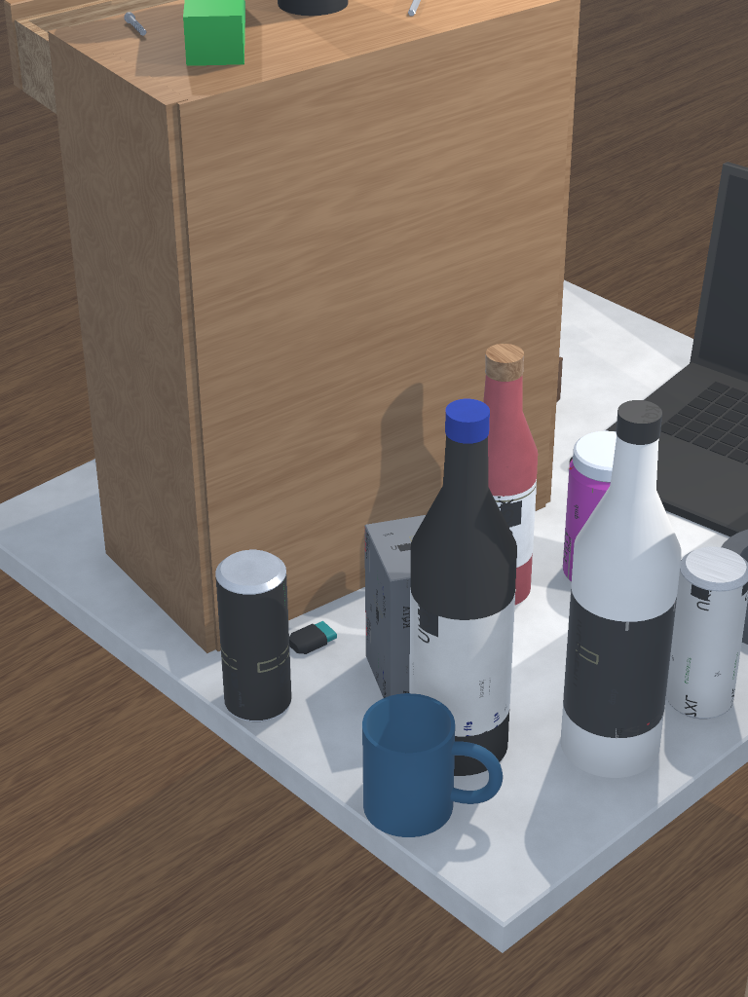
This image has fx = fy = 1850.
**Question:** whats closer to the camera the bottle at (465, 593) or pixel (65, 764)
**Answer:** the bottle at (465, 593)

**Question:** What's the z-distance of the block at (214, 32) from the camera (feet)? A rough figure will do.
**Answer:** 4 ft

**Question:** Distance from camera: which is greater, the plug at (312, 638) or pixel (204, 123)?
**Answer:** the plug at (312, 638)

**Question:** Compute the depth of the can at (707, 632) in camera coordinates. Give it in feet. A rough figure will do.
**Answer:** 5 ft

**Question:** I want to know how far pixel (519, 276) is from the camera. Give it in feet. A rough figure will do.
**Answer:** 5 ft

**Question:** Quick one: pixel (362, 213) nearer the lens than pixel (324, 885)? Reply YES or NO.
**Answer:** YES

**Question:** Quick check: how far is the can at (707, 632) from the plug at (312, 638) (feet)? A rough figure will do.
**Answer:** 1 ft

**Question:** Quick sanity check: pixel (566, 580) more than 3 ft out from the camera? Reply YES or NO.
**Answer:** YES

